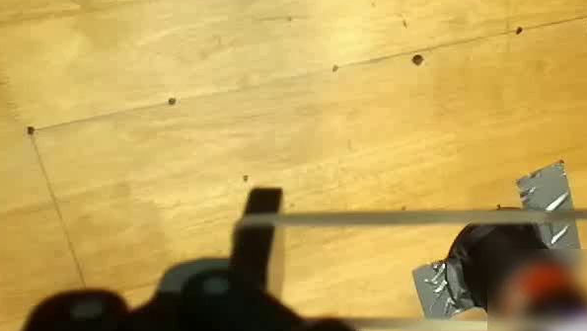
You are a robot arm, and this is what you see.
1. Estimate how far from the lens the surface at (126, 159) is. Report lengths in centimeters. Number only.
57.3
2. How far from the camera would you say the surface at (391, 4) is? Report lengths in centimeters. Number only.
56.0
3. Could you estimate how far the surface at (330, 236) is from the camera? Report lengths in centimeters. Number only.
63.2
4. Which one is farther, camera-wise: the surface at (336, 296) or the surface at (0, 58)?
surface at (336, 296)
5. depth from camera for the surface at (557, 184)
Report lengths in centimeters. Number only.
65.9
6. Depth to the surface at (248, 120), please. Report lengths in centimeters. Number only.
57.8
7. Distance between the surface at (391, 4) and the surface at (557, 184) please
Report lengths in centimeters. Number only.
24.3
